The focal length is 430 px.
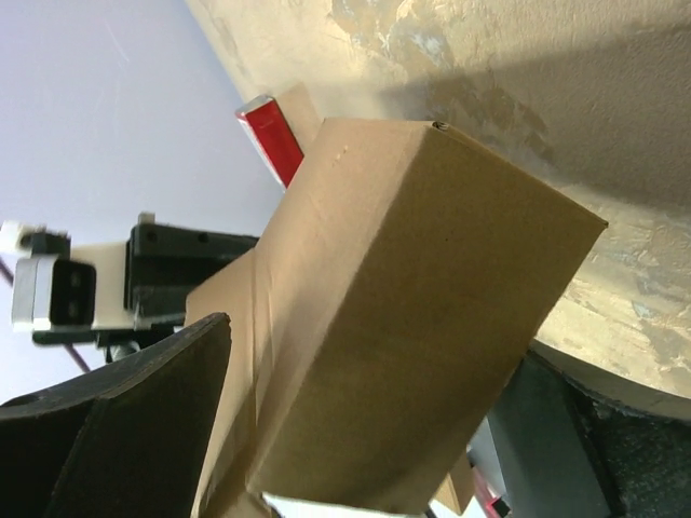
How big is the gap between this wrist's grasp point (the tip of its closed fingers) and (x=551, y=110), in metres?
0.10

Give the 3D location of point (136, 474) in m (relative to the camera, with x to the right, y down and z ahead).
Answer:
(-0.042, 0.040, 0.081)

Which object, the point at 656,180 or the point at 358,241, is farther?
the point at 656,180

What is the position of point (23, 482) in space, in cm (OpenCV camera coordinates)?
(-4.5, 3.0, 5.7)

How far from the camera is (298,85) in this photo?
0.39m

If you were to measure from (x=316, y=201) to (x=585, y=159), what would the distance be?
98 mm

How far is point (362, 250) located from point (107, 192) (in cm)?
74.3

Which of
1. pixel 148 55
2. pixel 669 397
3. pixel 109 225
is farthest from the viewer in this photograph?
pixel 109 225

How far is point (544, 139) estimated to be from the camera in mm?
163

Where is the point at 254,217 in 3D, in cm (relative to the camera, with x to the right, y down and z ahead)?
(-19.0, -9.2, 80.9)

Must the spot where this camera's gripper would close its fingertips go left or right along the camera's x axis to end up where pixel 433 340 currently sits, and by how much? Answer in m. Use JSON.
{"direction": "right", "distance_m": 0.019}

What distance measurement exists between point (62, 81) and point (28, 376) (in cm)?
45.7

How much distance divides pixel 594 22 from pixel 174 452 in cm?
15.9

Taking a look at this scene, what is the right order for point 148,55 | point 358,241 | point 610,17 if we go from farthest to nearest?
point 148,55 → point 610,17 → point 358,241

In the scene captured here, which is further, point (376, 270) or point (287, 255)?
point (287, 255)

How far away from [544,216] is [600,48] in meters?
0.07

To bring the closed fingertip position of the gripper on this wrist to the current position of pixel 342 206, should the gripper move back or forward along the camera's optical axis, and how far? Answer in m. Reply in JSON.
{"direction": "back", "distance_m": 0.037}

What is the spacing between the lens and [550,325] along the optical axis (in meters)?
0.25

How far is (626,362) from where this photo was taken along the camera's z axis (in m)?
0.20

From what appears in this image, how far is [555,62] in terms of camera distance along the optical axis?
5.42 inches

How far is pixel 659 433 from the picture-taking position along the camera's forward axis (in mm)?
56

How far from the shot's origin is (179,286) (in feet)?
0.94

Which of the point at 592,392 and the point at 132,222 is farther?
the point at 132,222

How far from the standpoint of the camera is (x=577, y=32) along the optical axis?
0.12m

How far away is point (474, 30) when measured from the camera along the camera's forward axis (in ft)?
0.53

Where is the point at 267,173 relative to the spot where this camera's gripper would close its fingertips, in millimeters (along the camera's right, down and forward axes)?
(-159, -189, 636)

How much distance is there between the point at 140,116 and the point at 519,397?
2.425 ft
